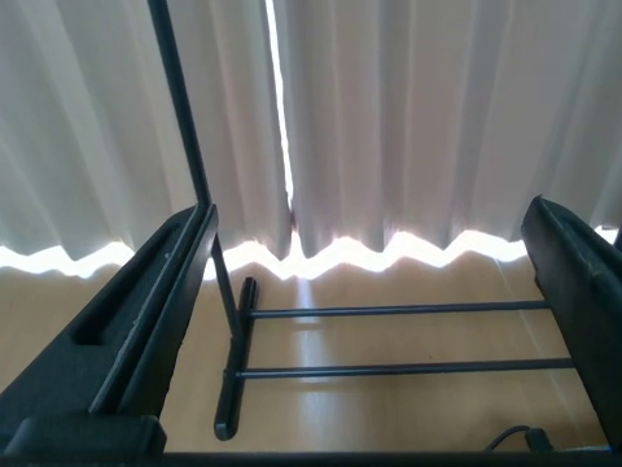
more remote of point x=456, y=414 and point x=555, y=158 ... Point x=555, y=158
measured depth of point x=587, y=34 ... 77.3 cm
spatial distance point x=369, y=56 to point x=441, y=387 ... 65.8 cm
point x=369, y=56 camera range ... 80.6 cm
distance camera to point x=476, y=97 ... 85.1 cm
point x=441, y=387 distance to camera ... 81.9 cm
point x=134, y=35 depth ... 82.6 cm
